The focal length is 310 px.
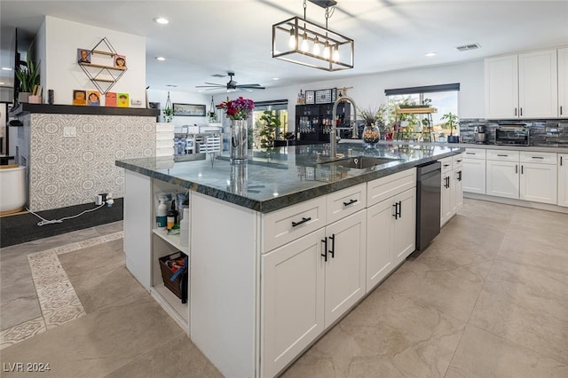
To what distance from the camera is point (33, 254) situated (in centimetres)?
294

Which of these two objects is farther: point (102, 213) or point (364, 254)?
point (102, 213)

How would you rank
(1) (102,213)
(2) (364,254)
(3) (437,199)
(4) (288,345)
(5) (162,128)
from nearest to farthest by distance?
(4) (288,345) → (2) (364,254) → (3) (437,199) → (1) (102,213) → (5) (162,128)

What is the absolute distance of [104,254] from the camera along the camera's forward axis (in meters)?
2.92

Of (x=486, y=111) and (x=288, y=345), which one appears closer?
(x=288, y=345)

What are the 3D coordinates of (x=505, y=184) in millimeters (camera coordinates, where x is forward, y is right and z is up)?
(4969, 3500, 77)

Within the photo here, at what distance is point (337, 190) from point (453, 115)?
5431 mm

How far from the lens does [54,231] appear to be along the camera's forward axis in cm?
351

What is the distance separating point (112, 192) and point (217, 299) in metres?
3.27

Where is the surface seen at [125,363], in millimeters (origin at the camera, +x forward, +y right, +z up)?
(1537, -775, -853)

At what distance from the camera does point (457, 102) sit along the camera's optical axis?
19.4 feet

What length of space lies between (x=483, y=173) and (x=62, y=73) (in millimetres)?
6146

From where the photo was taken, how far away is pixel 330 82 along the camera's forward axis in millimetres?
7695

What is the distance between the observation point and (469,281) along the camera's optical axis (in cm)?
238

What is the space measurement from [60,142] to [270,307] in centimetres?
355

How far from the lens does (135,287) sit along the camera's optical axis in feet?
7.54

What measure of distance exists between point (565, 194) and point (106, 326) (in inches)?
224

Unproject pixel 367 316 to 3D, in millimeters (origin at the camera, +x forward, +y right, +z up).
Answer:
(1924, 513, -779)

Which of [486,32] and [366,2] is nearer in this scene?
[366,2]

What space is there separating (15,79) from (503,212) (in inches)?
278

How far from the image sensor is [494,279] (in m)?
2.42

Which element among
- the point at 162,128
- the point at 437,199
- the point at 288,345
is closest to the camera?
the point at 288,345

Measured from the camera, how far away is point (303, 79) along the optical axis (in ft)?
25.1
